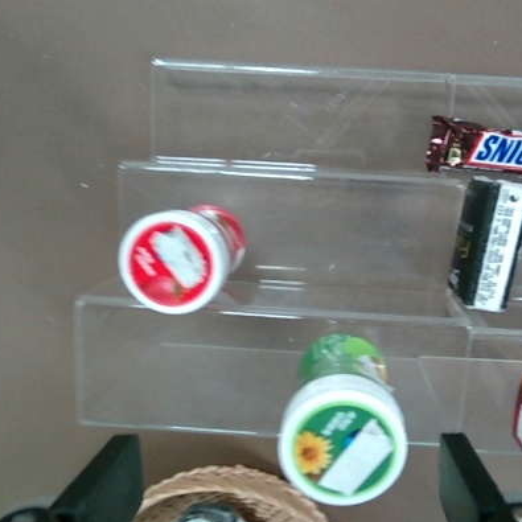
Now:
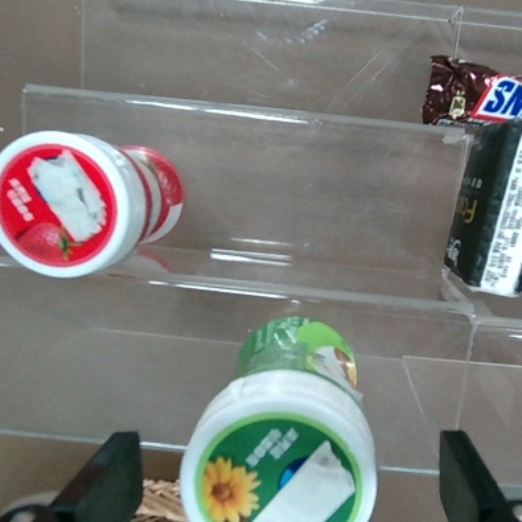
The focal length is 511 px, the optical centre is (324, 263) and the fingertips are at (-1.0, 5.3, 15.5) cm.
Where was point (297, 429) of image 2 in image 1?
[354, 411]
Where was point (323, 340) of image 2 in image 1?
[361, 350]
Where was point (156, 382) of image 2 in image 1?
[237, 385]
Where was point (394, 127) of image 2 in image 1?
[405, 181]
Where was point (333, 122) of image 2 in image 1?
[358, 179]
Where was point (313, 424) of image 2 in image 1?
[364, 408]
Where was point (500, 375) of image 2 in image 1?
[493, 368]
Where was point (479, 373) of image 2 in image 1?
[477, 367]
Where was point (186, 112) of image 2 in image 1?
[245, 178]
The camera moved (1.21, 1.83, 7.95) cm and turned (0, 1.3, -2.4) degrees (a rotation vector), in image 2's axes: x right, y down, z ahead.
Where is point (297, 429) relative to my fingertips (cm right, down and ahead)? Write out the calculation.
In image 1: (354, 411)
Lens distortion: small
Corrected for the turn = (354, 411) rotated by (0, -1.3, 2.4) degrees = (336, 412)
Shift in x = 336 − 297 = 39 px
Pixels from centre = 336 − 324 = 12 px
Depth = (focal length × move right − pixels from centre × move ahead) ÷ shift = (511 × 1.21 − 12 × 7.95) ÷ 39 = (618.31 − 95.4) ÷ 39 = 522.91 ÷ 39 = 13.4 cm
Right of the camera = (x − centre x) × depth ÷ focal length = (297 − 324) × 13.4 ÷ 511 = -0.7 cm
Down from the camera = (y − centre y) × depth ÷ focal length = (429 − 263) × 13.4 ÷ 511 = 4.4 cm
From the fingertips = (right, down, depth) − fingertips = (-0.7, 4.4, 13.4) − (-1.0, 5.3, 15.5) = (0.3, -0.9, -2.1) cm
Between the fingers? maybe
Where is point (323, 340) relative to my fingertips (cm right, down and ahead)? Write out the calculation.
In image 1: (361, 350)
Lens distortion: small
Corrected for the turn = (361, 350) rotated by (0, -1.3, 2.4) degrees = (346, 351)
Shift in x = 346 − 323 = 23 px
Pixels from centre = 346 − 324 = 22 px
Depth = (focal length × move right − pixels from centre × move ahead) ÷ shift = (511 × 1.21 − 22 × 7.95) ÷ 23 = (618.31 − 174.9) ÷ 23 = 443.41 ÷ 23 = 19.3 cm
Right of the camera = (x − centre x) × depth ÷ focal length = (323 − 324) × 19.3 ÷ 511 = 0.0 cm
Down from the camera = (y − centre y) × depth ÷ focal length = (340 − 263) × 19.3 ÷ 511 = 2.9 cm
From the fingertips = (right, down, depth) − fingertips = (0.0, 2.9, 19.3) − (-1.0, 5.3, 15.5) = (1.0, -2.4, 3.8) cm
Between the fingers? no
